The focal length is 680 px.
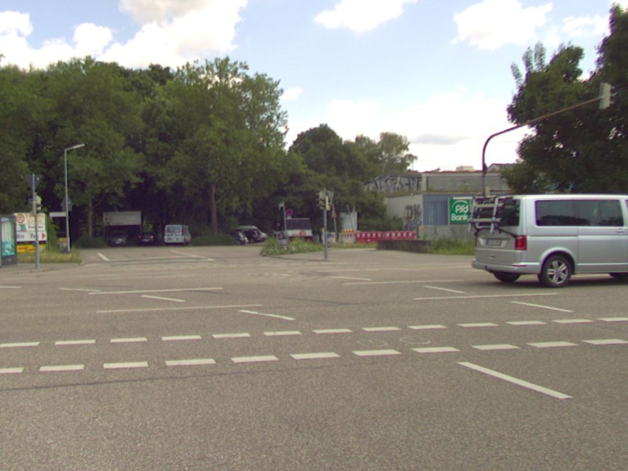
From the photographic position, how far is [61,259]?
34407 mm

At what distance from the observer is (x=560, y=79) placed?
128 ft

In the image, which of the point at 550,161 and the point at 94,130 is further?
the point at 94,130

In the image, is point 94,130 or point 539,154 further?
point 94,130

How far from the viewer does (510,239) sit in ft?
49.1

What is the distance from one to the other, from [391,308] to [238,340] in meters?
3.89

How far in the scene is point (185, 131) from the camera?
6093 cm

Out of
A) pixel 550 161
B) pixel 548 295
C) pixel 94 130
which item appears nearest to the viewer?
pixel 548 295

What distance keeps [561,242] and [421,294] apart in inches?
140

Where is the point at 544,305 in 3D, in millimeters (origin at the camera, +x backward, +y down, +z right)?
(-12118, 1123, 3716)

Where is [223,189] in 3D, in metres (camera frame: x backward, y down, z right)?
(-59.68, -3.95, -8.08)

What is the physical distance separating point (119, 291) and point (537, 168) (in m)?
36.9

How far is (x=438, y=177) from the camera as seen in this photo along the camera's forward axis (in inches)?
2520

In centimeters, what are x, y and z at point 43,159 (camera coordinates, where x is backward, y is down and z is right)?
(-5896, -682, -2475)

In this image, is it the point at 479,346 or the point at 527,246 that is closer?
the point at 479,346

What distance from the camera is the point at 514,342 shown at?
8.48 metres

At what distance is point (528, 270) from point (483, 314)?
177 inches

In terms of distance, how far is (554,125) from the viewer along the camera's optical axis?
36816 millimetres

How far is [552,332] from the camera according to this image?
936 centimetres

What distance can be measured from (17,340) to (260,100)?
55873 mm

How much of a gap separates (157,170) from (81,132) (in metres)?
7.68

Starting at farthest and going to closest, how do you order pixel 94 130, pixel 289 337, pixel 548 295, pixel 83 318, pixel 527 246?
pixel 94 130 → pixel 527 246 → pixel 548 295 → pixel 83 318 → pixel 289 337

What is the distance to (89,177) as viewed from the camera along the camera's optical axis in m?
55.4
